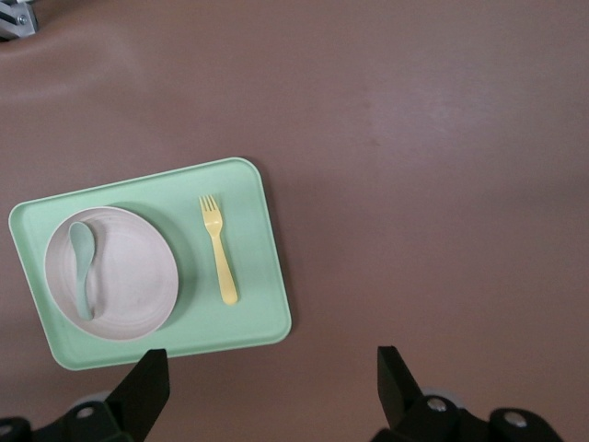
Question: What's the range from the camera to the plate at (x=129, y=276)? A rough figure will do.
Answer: The depth is 518 mm.

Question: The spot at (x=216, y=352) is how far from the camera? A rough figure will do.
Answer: About 532 mm.

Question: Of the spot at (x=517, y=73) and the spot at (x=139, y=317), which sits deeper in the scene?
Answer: The spot at (x=139, y=317), by depth.

